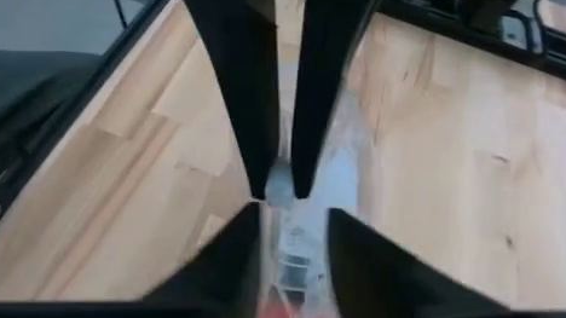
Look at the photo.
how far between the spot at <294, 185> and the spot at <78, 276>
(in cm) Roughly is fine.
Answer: I'd say 23 centimetres.
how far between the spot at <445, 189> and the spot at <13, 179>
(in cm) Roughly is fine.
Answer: I'd say 37 centimetres.
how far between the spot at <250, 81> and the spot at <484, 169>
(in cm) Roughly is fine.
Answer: I'd say 37 centimetres.
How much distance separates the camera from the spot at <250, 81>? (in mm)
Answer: Close to 103 millimetres.
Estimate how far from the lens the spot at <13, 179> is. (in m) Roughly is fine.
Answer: The camera is 0.29 metres from the spot at <13, 179>.
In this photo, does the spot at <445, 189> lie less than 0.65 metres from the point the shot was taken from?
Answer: Yes
